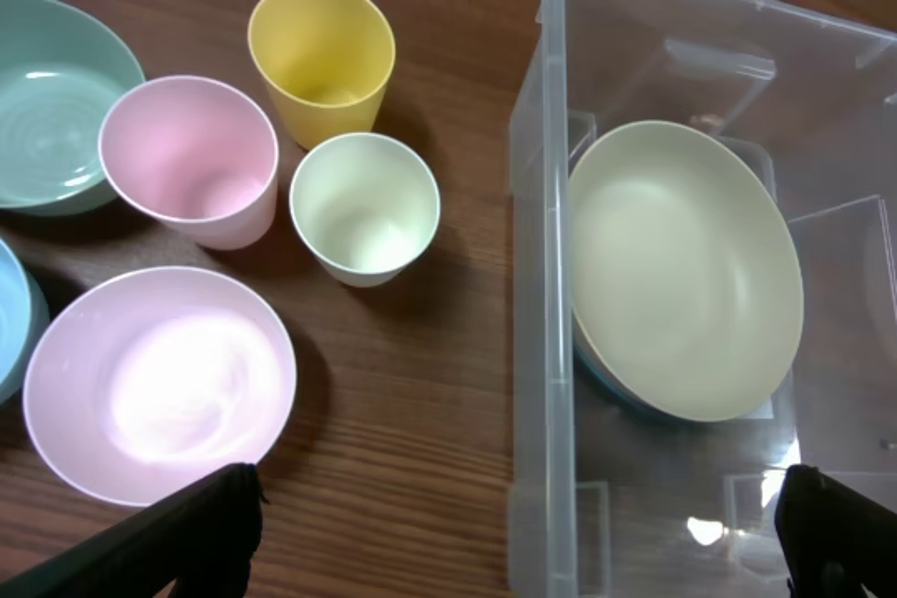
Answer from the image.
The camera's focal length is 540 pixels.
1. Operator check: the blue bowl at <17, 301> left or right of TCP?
Left
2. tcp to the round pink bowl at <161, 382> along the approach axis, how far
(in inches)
7.1 inches
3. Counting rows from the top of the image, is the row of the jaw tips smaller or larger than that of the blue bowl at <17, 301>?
Larger
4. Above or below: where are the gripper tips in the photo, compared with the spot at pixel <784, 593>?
Above
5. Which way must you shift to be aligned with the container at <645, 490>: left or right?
Right
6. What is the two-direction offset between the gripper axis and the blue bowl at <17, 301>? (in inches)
Left: 10.1 inches, then down: 1.9 inches
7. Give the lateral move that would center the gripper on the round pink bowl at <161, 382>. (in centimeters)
Left: 20.6 centimeters
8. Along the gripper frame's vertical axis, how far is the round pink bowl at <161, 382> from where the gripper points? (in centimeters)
Down: 10.4 centimeters
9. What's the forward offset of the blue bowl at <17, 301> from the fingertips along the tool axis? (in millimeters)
171 millimeters
